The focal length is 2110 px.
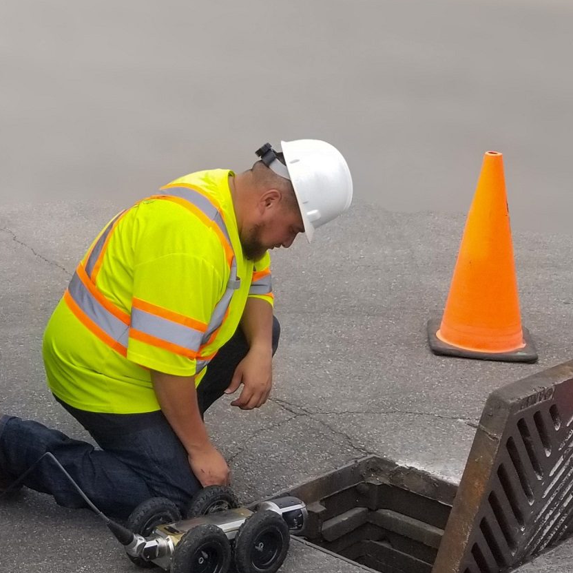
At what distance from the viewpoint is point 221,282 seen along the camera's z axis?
6.69m

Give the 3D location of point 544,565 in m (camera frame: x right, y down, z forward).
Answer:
(0.87, 0.94, 7.11)

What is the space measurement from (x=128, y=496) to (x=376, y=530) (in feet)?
5.61

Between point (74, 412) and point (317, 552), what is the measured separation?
38.4 inches

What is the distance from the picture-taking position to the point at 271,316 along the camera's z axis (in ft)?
25.9

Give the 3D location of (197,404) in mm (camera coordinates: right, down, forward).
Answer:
(-293, 388, 6937)

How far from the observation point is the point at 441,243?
46.5ft

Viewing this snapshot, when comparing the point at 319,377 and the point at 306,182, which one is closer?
the point at 306,182

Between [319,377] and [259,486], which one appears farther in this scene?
[319,377]

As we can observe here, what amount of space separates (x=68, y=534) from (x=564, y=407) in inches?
71.1

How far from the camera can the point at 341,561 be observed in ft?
22.8

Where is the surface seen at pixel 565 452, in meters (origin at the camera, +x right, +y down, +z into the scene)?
(0.90, 0.53, 6.76)

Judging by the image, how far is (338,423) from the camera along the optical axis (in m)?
9.02

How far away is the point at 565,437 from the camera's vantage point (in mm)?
6664

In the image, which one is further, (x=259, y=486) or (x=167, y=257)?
(x=259, y=486)

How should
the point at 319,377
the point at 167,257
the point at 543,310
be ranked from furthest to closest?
the point at 543,310, the point at 319,377, the point at 167,257

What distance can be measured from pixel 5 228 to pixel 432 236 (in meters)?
2.90

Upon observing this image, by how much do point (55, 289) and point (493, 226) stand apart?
2685mm

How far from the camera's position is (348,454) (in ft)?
27.8

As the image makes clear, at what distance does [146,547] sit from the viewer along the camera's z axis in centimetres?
628

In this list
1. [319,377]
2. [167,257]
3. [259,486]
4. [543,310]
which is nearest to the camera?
[167,257]

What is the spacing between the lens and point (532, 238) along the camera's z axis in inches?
578

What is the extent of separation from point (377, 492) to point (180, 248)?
87.1 inches
